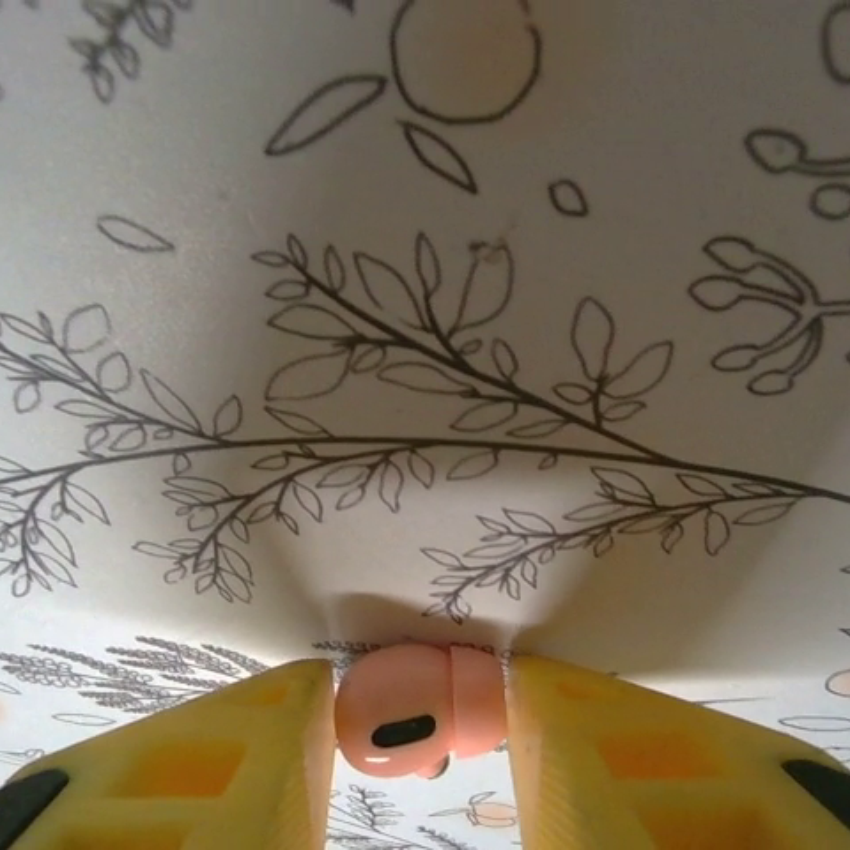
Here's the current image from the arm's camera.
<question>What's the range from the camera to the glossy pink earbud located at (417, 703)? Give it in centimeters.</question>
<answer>8.3</answer>
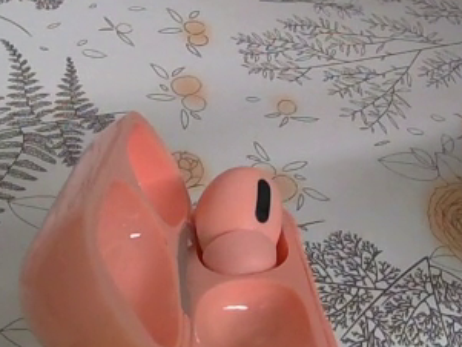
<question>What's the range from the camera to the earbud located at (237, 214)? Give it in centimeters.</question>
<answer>9.4</answer>
